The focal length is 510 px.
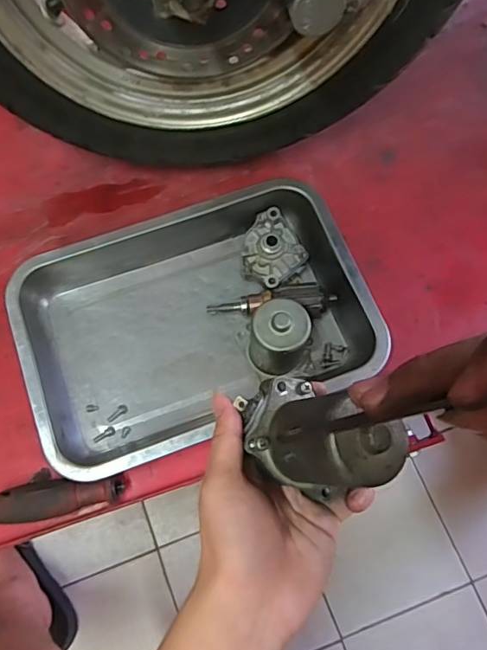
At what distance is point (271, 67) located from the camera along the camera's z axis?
1.530 ft

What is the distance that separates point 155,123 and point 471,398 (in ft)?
1.353

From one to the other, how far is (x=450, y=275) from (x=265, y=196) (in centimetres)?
19.9

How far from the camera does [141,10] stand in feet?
1.194

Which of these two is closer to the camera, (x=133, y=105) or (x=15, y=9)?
(x=15, y=9)

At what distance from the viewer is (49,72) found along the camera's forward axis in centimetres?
42.4

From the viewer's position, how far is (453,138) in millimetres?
577

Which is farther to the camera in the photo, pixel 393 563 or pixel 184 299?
pixel 393 563

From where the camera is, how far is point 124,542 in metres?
0.730

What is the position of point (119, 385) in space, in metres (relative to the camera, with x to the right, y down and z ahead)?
(-0.117, 0.057, 0.473)

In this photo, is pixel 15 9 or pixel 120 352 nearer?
pixel 15 9

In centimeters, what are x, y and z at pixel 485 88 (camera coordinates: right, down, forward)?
(26.7, -26.2, 59.5)

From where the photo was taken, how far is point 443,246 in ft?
1.753

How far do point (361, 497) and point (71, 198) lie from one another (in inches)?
16.48

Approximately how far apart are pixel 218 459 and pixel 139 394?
201 mm

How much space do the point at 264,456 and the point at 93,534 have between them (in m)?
0.534

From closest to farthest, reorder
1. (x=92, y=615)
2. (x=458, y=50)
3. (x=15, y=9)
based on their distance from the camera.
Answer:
(x=15, y=9)
(x=458, y=50)
(x=92, y=615)

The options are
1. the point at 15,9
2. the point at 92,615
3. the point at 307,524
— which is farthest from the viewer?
the point at 92,615

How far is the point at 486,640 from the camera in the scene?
0.715m

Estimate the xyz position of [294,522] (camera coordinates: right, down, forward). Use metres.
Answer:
(0.030, 0.121, 0.314)

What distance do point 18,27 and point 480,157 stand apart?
0.466 m

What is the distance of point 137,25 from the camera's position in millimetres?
372

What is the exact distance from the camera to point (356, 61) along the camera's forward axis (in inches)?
17.58
